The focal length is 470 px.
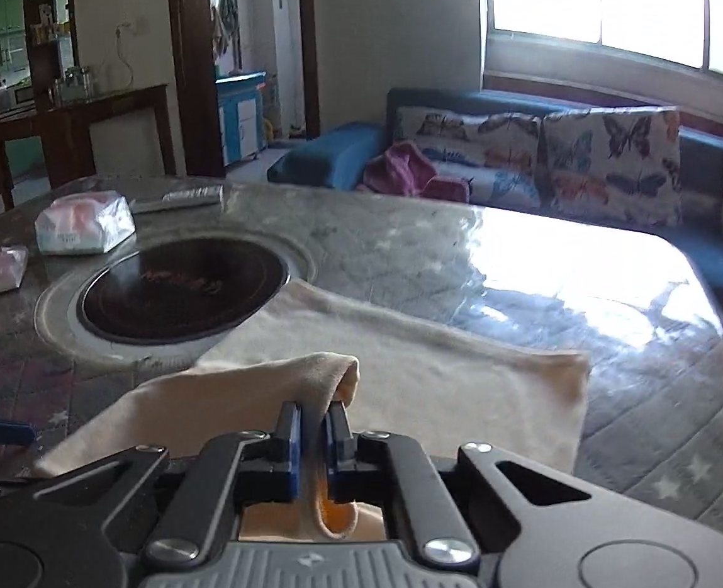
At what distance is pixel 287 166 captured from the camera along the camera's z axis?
1.424 metres

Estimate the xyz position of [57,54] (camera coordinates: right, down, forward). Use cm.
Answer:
(-220.4, -181.8, 257.6)

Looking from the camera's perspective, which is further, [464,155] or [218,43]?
[218,43]

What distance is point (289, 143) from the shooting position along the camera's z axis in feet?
13.007

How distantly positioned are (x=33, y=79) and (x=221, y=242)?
331.6 centimetres

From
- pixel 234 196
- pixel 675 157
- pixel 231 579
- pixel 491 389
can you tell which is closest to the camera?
pixel 231 579

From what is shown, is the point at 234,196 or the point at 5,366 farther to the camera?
the point at 234,196

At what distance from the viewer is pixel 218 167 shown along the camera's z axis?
8.742 ft

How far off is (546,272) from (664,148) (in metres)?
1.552

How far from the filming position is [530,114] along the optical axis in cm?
175.9

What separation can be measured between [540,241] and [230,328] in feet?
1.315

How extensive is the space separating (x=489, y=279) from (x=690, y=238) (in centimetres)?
150.2

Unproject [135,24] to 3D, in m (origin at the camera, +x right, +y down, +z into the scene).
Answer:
(-1.260, -1.576, 2.130)

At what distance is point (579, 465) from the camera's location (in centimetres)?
26.7

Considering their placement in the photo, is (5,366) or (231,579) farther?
(5,366)

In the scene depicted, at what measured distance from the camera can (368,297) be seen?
1.480 feet

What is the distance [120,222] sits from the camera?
1.845ft

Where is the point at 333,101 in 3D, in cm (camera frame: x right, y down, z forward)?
(-11.7, -92.1, 209.1)

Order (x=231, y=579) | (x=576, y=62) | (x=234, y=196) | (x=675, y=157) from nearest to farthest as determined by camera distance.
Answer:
1. (x=231, y=579)
2. (x=234, y=196)
3. (x=675, y=157)
4. (x=576, y=62)

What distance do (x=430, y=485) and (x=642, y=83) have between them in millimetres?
2805

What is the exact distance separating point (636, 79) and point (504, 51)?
30.71 inches

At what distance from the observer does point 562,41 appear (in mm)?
2160

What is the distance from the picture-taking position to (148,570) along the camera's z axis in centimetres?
4.8
